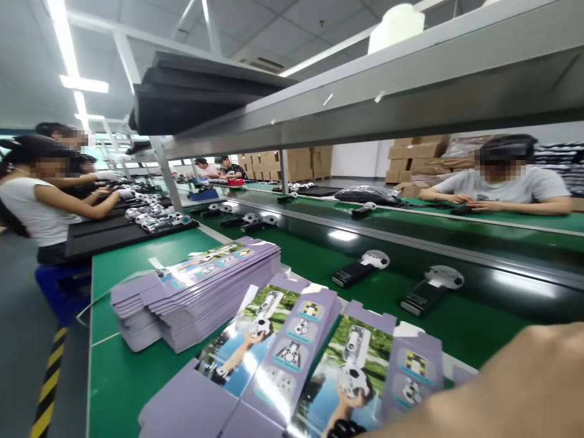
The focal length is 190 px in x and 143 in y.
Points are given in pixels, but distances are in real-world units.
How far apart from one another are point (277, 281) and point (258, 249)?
0.101m

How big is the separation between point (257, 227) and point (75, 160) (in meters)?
1.119

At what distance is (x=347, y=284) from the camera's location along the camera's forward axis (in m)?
0.444

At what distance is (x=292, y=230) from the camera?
1.799 meters

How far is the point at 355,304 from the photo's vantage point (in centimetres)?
37.1

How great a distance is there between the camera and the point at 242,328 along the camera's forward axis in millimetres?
317

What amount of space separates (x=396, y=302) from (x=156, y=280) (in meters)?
0.479

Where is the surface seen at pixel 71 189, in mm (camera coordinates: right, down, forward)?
(-2176, -380, 1770)

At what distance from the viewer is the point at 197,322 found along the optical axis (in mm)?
314

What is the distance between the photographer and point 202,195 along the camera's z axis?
1434 millimetres

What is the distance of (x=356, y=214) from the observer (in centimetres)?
99.3

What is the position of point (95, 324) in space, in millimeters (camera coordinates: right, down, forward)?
(-390, 276, 364)

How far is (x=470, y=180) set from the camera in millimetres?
1168

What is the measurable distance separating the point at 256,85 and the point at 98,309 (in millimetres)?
738

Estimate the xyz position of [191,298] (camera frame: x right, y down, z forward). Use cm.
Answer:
(-16.6, 17.4, 31.0)

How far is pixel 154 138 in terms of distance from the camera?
87.9cm
